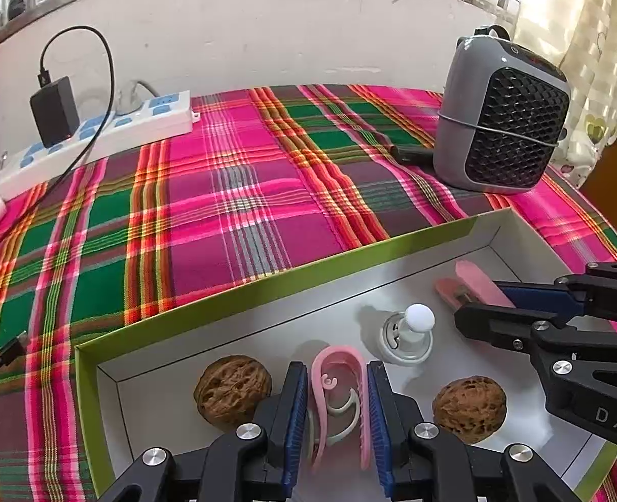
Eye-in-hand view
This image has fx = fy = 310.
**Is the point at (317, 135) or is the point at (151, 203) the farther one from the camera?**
point at (317, 135)

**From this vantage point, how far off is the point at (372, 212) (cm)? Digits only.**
20.5

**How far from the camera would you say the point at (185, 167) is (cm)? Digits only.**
23.4

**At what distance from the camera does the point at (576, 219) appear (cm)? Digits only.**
24.3

